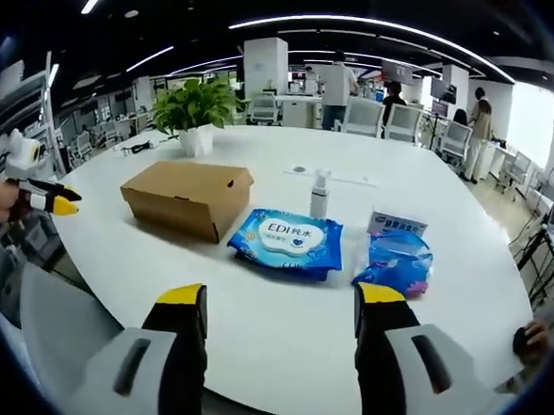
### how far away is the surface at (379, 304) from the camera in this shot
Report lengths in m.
0.079 metres

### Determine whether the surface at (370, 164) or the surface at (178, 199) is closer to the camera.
the surface at (178, 199)

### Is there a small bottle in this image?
yes

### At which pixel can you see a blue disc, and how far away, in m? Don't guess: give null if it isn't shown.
null

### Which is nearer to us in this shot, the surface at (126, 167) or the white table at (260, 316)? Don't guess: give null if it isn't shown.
the white table at (260, 316)

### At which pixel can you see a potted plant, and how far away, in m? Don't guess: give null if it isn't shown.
(196, 109), 0.611 metres

